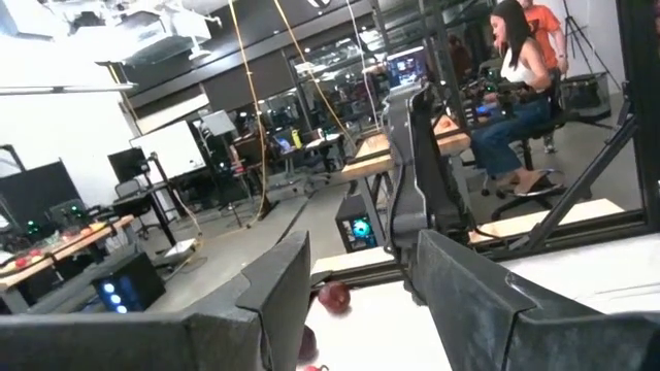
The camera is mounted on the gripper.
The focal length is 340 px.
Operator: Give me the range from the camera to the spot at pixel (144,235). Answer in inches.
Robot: 193 in, roughly.
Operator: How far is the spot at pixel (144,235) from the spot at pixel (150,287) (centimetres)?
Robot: Somewhere around 193 cm.
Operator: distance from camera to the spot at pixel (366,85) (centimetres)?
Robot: 450 cm.
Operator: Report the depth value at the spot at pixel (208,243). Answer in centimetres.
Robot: The camera is 447 cm from the spot at pixel (208,243).
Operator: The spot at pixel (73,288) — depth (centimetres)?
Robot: Somewhere near 294 cm.
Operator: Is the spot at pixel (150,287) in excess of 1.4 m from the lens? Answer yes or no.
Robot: Yes.
